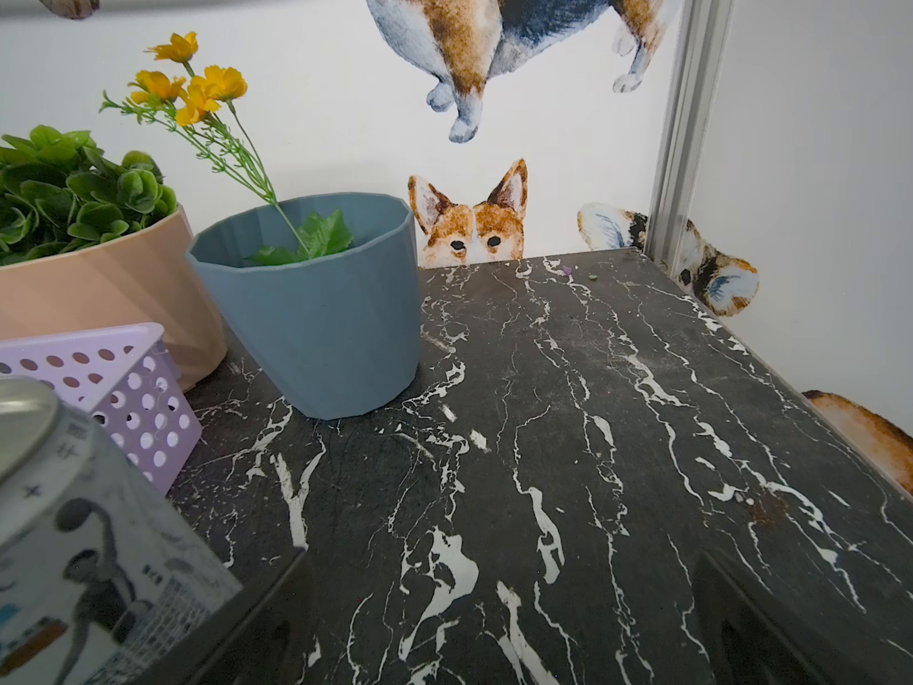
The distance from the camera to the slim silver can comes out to 8.9 cm.
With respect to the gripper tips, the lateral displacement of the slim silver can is 9.6 cm left.
